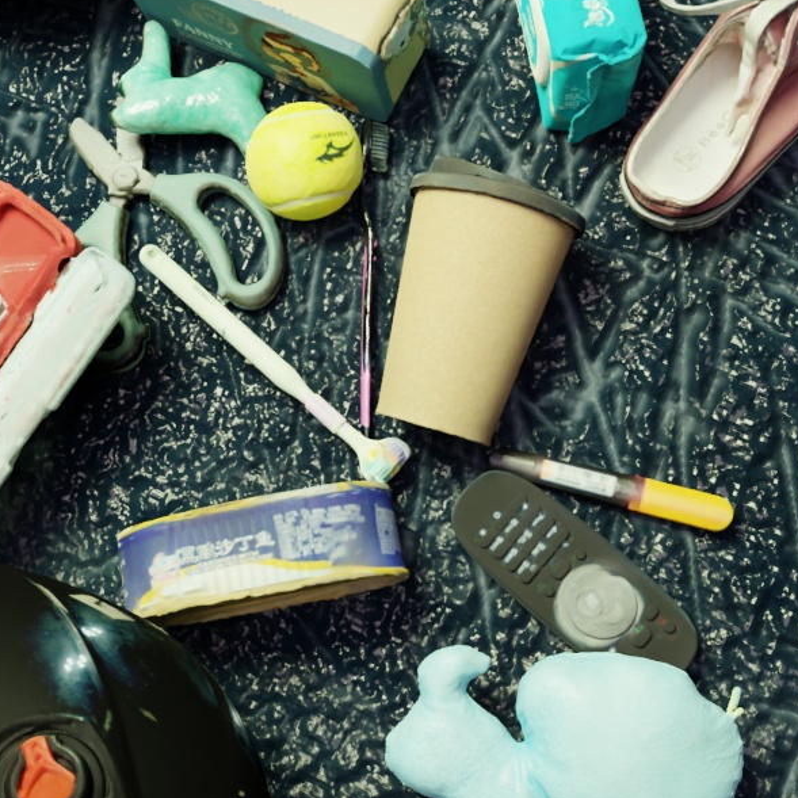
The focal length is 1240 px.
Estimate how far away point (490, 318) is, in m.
0.597
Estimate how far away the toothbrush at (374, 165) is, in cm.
69.2
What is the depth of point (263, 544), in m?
0.614
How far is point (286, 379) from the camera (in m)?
0.666
